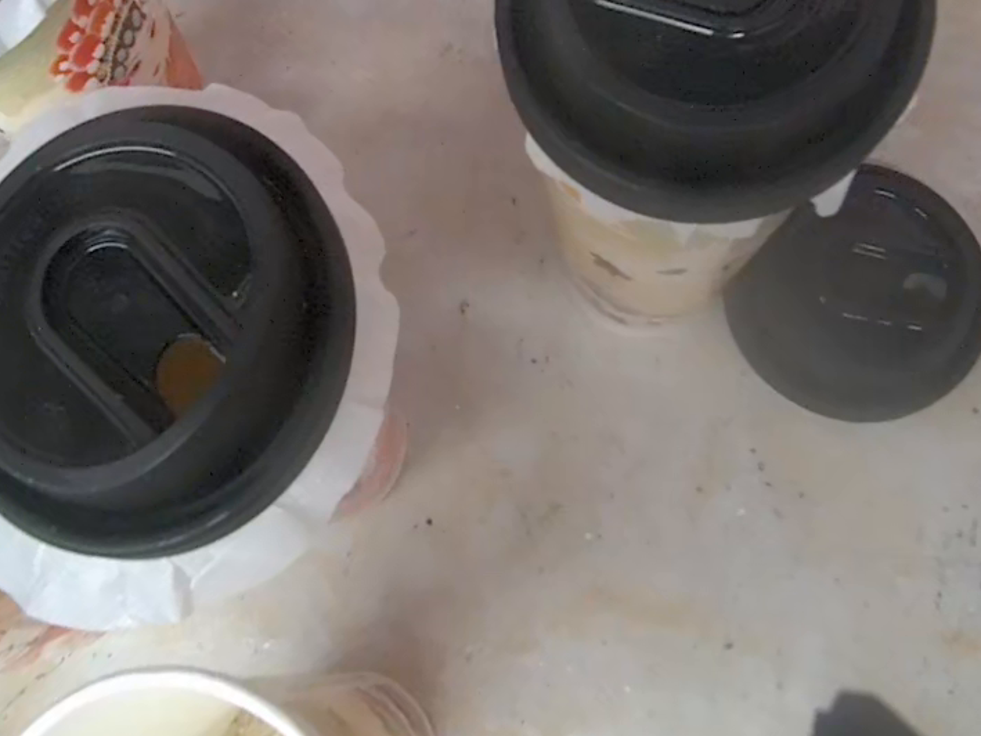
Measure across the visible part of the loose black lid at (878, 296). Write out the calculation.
True size ≈ 8.7 cm
Edge pixels: (785, 395), (958, 214)
Apparent size = sqrt((958 - 785)^2 + (395 - 214)^2) = 250 px
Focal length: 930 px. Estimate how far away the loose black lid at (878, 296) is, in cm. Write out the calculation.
Distance from the camera = focal length * true size / apparent size = 930 * 8.7 / 250 = 32.4 cm
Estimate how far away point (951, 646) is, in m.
0.310
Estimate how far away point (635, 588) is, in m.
0.329
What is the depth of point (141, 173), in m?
0.193
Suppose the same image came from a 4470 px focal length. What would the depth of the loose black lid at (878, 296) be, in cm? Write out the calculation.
Distance from the camera = focal length * true size / apparent size = 4470 * 8.7 / 250 = 155.6 cm
